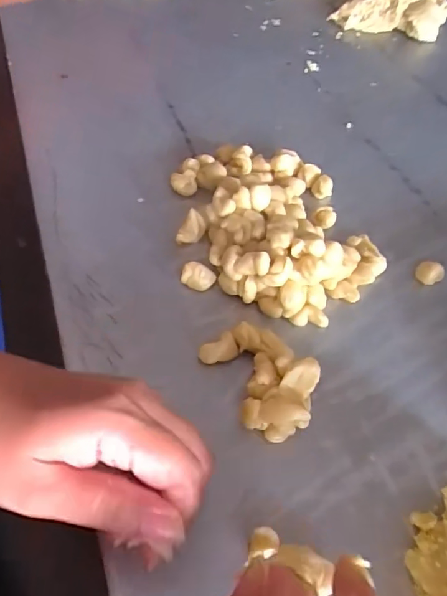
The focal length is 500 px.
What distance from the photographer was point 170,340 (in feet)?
1.161

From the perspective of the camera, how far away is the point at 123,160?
479 mm

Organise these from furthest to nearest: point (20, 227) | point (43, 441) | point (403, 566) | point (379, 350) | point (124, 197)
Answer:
point (124, 197) → point (20, 227) → point (379, 350) → point (403, 566) → point (43, 441)

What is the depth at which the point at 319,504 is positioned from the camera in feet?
0.953

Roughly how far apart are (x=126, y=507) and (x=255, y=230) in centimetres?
21.8

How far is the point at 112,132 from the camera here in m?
0.509

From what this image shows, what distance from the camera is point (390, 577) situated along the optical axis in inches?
10.70

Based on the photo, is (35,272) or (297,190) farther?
(297,190)

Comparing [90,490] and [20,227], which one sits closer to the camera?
[90,490]

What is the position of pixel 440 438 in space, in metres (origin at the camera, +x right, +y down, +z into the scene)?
(0.140, 0.090, 0.322)

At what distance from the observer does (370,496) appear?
0.975 feet

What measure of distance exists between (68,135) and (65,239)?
0.148 meters

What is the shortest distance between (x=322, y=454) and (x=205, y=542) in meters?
0.086

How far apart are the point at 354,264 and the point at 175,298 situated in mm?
140

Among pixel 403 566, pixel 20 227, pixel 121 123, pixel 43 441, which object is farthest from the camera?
pixel 121 123

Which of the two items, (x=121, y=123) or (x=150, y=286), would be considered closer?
(x=150, y=286)

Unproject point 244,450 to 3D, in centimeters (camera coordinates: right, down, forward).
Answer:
(1.3, 9.3, 30.8)

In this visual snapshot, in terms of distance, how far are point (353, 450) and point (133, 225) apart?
249 millimetres

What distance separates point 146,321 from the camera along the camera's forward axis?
36.2cm

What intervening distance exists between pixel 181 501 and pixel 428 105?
51.8cm

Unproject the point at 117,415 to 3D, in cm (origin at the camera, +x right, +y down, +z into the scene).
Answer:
(-4.7, 5.2, 22.5)

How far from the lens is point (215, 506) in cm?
28.5

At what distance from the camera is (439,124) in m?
0.532
